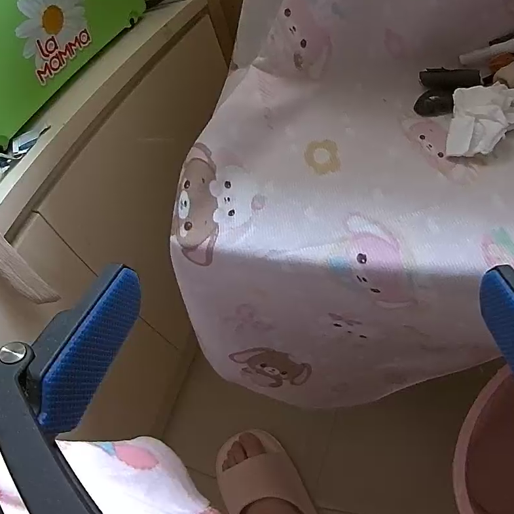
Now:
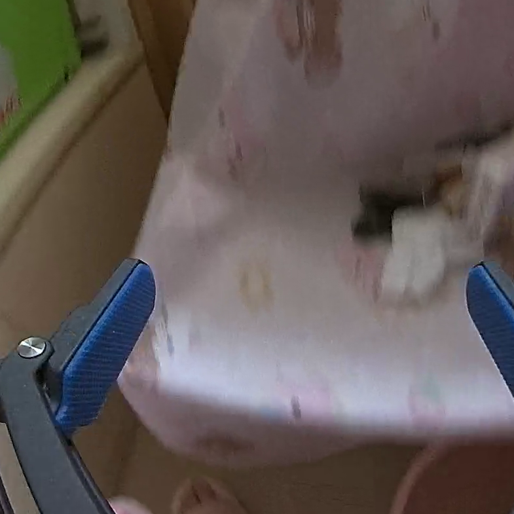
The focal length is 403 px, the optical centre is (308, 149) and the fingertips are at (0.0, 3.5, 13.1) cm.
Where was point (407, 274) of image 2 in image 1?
[470, 135]
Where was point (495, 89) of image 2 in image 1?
out of view
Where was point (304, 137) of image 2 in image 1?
[365, 29]
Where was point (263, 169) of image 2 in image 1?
[328, 59]
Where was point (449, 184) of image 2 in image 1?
[504, 68]
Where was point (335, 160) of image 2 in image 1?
[396, 48]
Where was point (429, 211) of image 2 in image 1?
[487, 87]
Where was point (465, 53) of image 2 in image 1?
out of view
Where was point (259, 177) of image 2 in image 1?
[325, 67]
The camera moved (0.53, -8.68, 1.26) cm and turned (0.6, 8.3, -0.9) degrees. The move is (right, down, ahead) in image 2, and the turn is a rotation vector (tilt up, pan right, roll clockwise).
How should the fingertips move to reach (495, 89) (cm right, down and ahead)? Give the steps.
Match in image 1: out of view, so can't triangulate
Depth ≈ 28.7 cm
Right of the camera ≈ 14.5 cm
Down from the camera ≈ -4.7 cm
From the fingertips = (right, down, depth) - fingertips = (14.5, -4.7, 28.7) - (0.0, 3.5, 13.1) = (14.5, -8.2, 15.6) cm
Between the fingers? no
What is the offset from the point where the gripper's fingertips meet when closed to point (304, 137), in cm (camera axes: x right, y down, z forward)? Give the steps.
Match in image 1: (365, 29)
Lens distortion: small
With the camera's turn undone = (365, 29) rotated by (-0.6, -8.3, 0.9) degrees = (308, 35)
Shift in y = 35 - 137 = -102 px
Pixels from centre = 35 - 149 = -114 px
Depth = (focal length × move down - pixels from centre × move ahead) / shift = (403 × (-8.68) - (-114) × 1.26) / (-102) = (-3498.04 - (-143.64)) / (-102) = -3354.4 / (-102) = 32.9 cm
Right of the camera = (x - centre x) × depth / focal length = (304 - 308) × 32.9 / 403 = -0.3 cm
Down from the camera = (y - centre y) × depth / focal length = (137 - 149) × 32.9 / 403 = -1.0 cm
From the fingertips = (right, down, depth) - fingertips = (-0.3, -1.0, 32.9) - (0.0, 3.5, 13.1) = (-0.3, -4.5, 19.8) cm
Between the fingers? no
